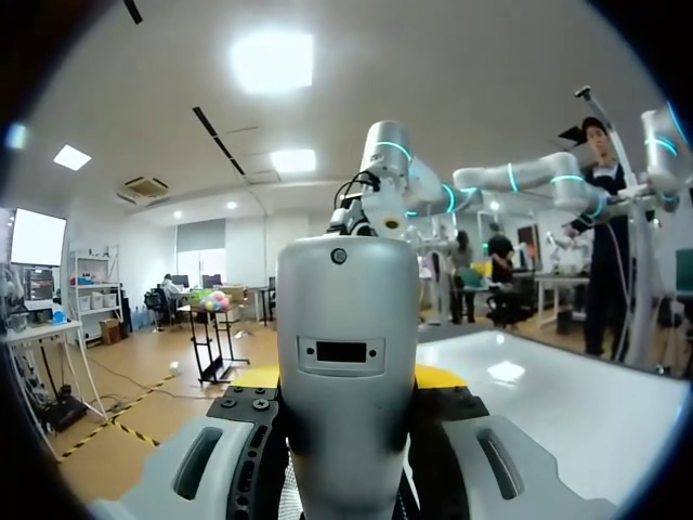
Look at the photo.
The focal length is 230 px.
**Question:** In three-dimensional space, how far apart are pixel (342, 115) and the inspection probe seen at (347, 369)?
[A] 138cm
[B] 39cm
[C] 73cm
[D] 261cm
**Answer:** D

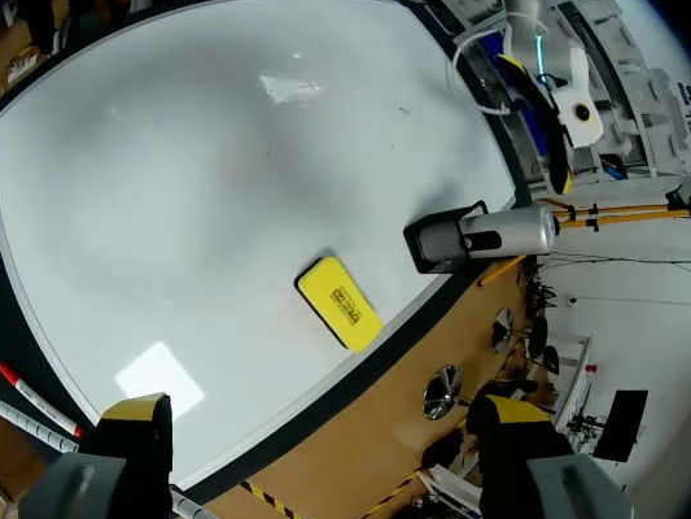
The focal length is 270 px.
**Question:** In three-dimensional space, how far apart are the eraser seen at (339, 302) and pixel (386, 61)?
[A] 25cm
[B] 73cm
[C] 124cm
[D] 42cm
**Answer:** D

